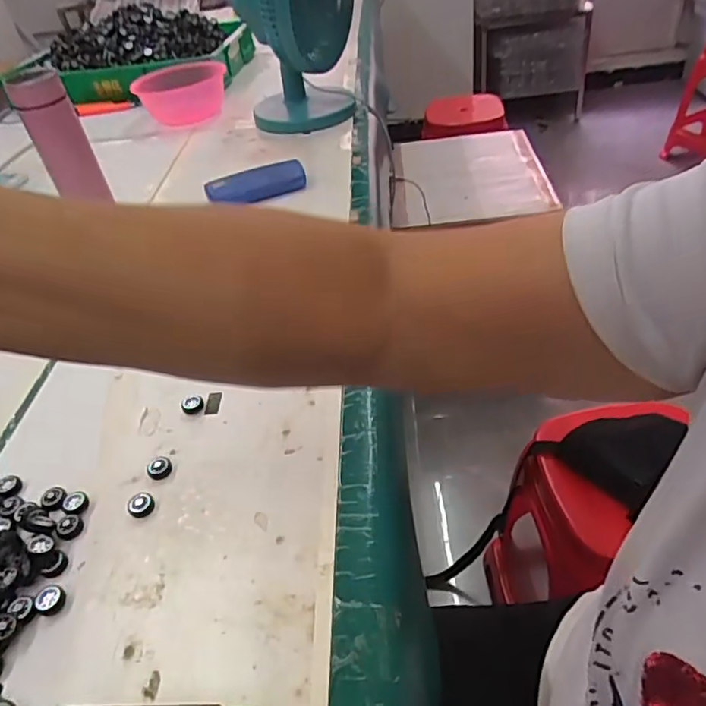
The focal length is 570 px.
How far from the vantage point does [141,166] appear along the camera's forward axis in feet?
3.83

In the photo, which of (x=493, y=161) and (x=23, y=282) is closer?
(x=23, y=282)

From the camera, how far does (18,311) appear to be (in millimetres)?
206

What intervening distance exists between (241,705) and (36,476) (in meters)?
0.28

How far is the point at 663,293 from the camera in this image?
0.709 feet

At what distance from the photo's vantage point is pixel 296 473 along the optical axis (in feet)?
1.57

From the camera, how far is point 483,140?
167.6cm

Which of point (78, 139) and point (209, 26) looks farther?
point (209, 26)

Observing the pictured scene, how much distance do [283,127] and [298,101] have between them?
68 millimetres

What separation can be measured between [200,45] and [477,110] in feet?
4.24

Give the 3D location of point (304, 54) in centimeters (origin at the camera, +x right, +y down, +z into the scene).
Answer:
(-8.6, -52.5, 100.9)

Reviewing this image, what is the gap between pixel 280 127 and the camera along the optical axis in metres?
1.05

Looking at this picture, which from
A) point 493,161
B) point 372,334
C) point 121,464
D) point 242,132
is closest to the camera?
point 372,334

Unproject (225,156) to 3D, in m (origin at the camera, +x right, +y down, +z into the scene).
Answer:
(-0.224, -0.343, 1.005)

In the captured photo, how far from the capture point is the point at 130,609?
40.0 centimetres

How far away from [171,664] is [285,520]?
0.12 meters

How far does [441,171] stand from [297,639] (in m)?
1.41

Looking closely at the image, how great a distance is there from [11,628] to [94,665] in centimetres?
6.6

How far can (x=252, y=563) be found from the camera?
419 mm

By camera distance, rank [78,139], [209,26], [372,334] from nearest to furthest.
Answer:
1. [372,334]
2. [78,139]
3. [209,26]

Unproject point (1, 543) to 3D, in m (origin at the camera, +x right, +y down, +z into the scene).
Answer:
(-0.267, 0.144, 0.436)

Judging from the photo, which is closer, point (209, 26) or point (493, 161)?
point (209, 26)

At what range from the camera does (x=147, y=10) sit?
1.37 meters
